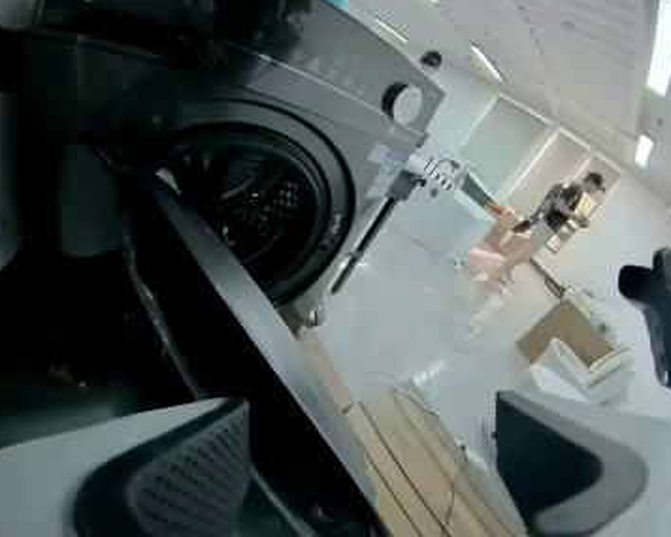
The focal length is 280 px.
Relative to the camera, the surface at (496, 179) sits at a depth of 524 centimeters.
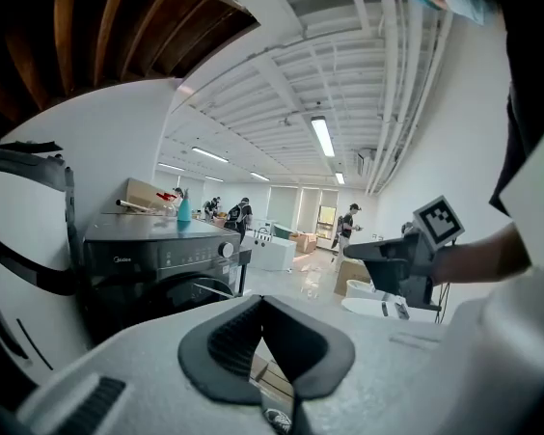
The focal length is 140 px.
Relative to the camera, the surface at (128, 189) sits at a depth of 108 centimeters.
